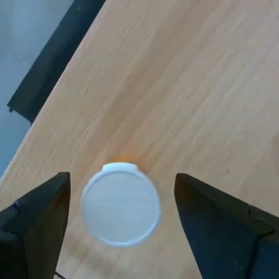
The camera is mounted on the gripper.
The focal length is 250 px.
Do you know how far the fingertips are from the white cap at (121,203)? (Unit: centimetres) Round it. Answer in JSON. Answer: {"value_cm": 3}
